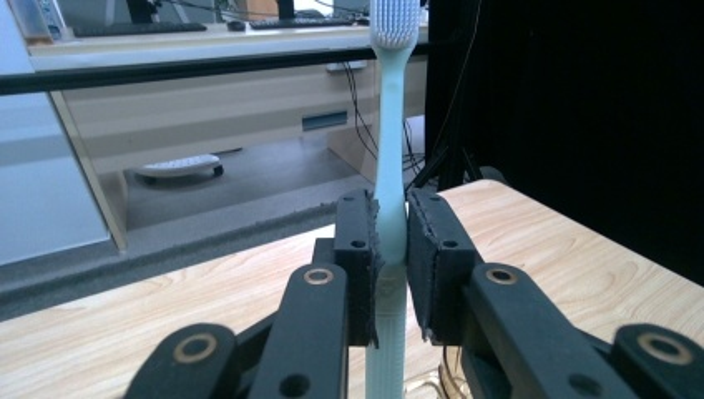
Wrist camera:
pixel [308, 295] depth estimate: 6.6 centimetres
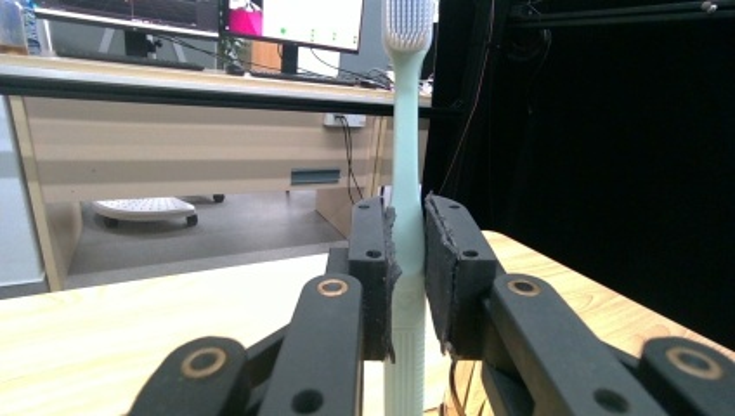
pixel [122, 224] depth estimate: 170.9 centimetres
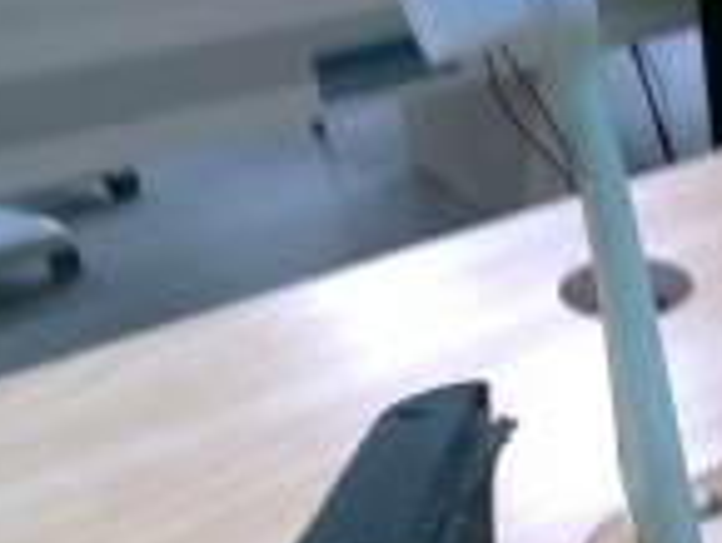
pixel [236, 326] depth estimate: 41.1 centimetres
